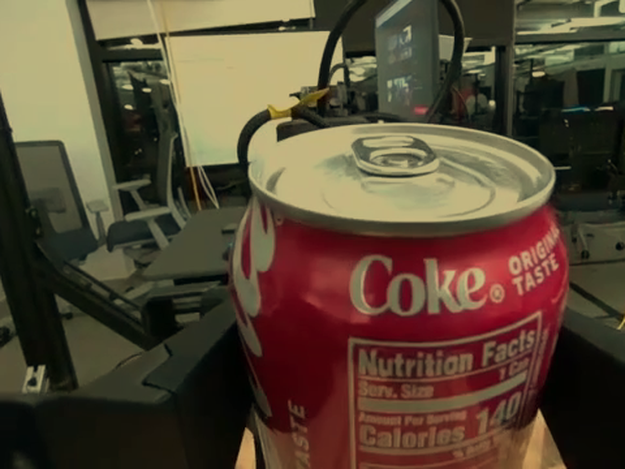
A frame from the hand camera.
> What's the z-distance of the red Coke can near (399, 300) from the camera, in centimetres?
6.0 centimetres.
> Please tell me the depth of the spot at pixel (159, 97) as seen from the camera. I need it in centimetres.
351.3 centimetres.
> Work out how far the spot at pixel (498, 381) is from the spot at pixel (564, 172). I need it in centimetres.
239.1 centimetres.
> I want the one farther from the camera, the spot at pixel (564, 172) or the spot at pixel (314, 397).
The spot at pixel (564, 172).
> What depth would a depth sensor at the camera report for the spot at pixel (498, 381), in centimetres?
6.4 centimetres.
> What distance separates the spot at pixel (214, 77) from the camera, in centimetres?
331.5 centimetres.
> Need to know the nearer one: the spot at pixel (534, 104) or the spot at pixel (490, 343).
The spot at pixel (490, 343).
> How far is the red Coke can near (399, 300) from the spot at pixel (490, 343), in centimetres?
1.6 centimetres.
